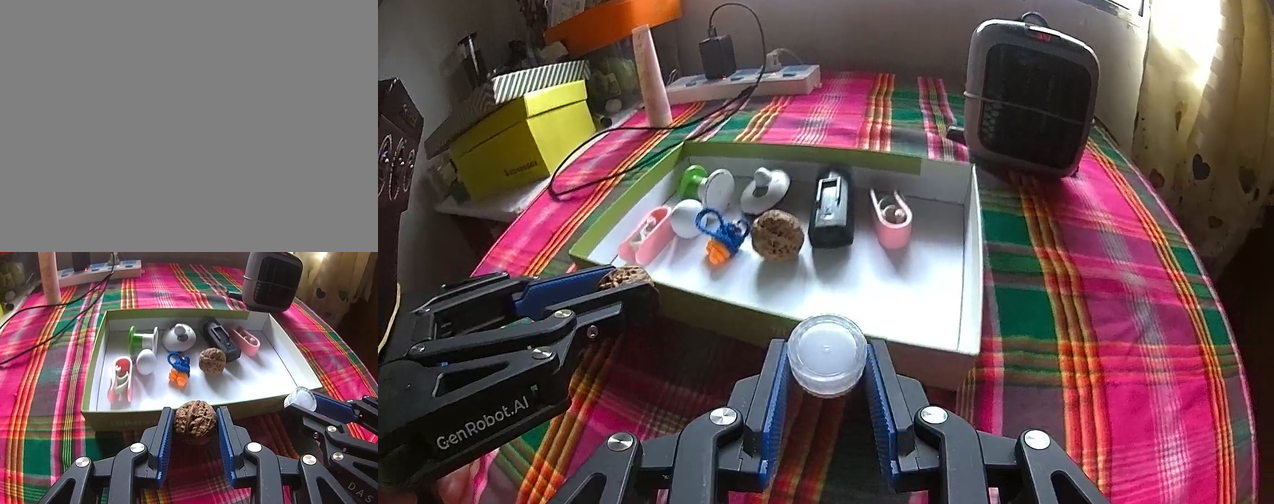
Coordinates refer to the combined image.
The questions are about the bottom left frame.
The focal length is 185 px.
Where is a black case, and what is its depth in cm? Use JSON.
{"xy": [220, 339], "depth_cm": 22.2}
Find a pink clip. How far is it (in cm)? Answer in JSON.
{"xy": [245, 341], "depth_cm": 23.5}
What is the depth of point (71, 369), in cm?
18.3
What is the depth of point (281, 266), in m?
0.28
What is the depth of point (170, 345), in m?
0.22
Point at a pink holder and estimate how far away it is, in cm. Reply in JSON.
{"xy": [120, 382], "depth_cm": 16.9}
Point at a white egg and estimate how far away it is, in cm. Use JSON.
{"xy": [145, 361], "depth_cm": 18.0}
